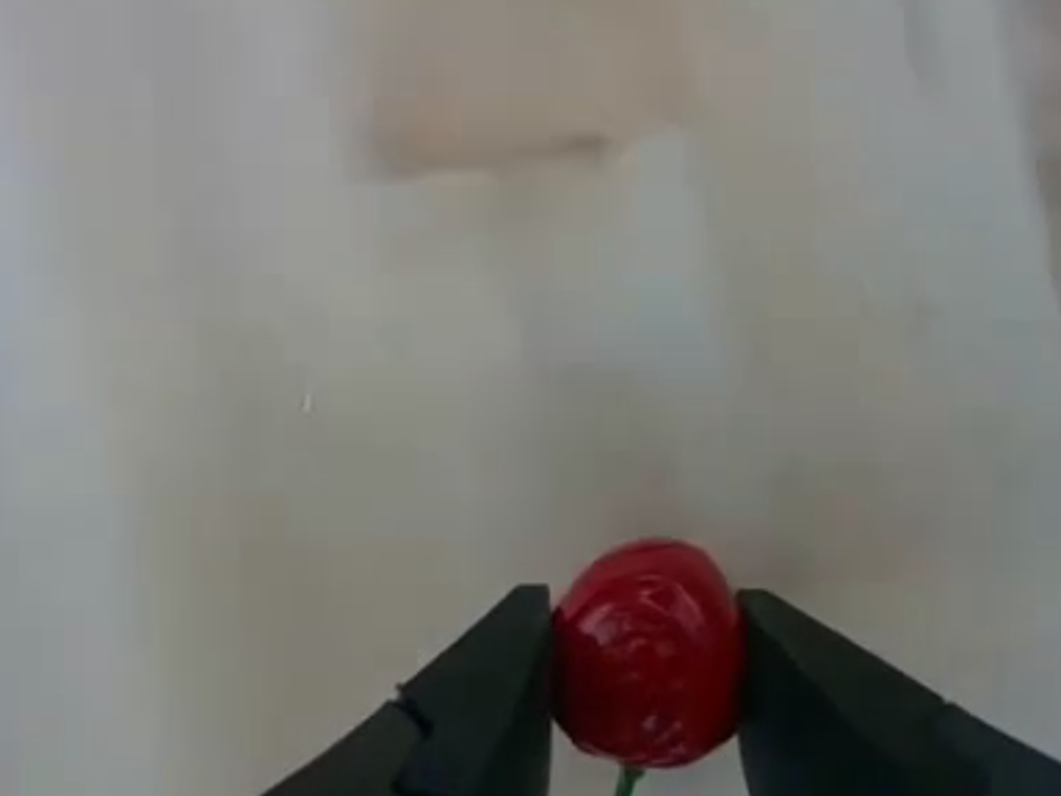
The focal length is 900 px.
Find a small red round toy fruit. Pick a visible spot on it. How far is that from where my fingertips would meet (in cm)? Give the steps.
Where the fingertips would meet: pixel (640, 626), depth ≈ 11.0 cm
Small red round toy fruit: pixel (650, 642), depth ≈ 9.2 cm
Ahead = object depth - fingertip depth = 9.2 - 11.0 = -1.8 cm
Right of the fingertips ≈ 0.0 cm
Down from the fingertips ≈ -0.1 cm
Total distance = √(ahead² + right² + down²) = √((-1.8)² + 0.0² + (-0.1)²) = 1.8 cm
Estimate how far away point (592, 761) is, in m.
0.121
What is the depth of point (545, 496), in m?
0.119
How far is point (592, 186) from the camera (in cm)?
12.0
